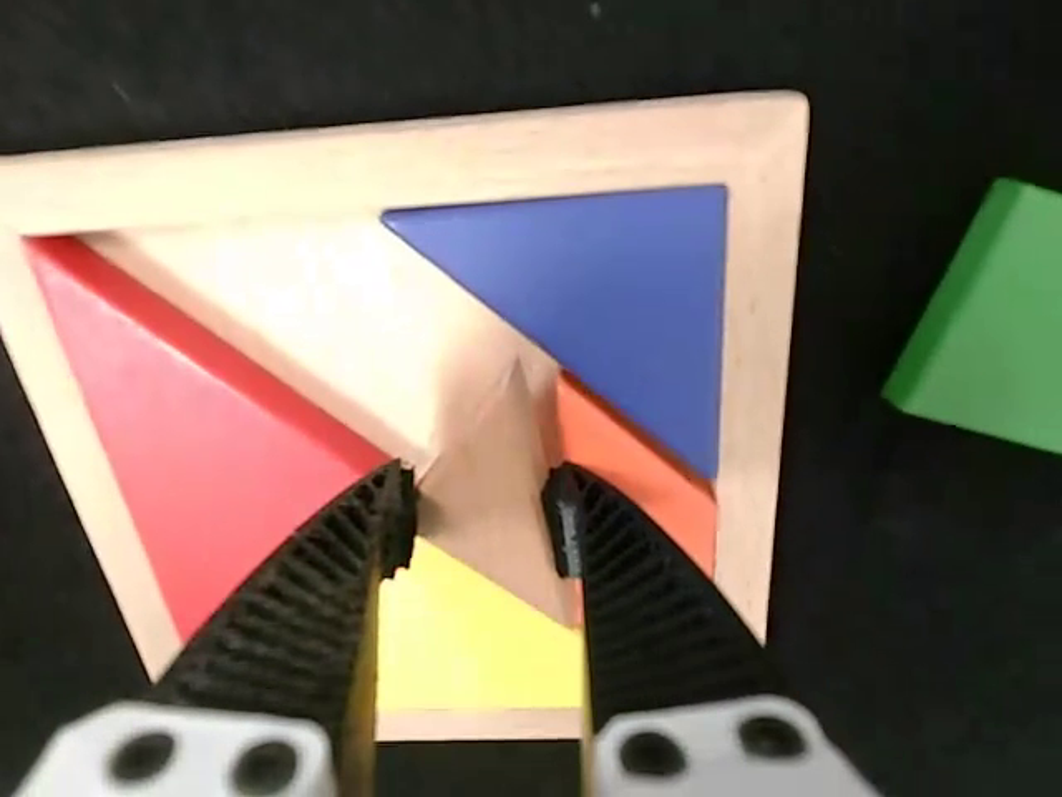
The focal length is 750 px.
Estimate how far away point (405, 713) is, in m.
0.160
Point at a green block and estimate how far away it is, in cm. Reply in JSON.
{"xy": [979, 334], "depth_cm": 11.1}
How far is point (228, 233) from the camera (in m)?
0.119
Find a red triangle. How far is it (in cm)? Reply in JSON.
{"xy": [183, 449], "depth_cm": 13.0}
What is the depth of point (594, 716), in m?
0.081
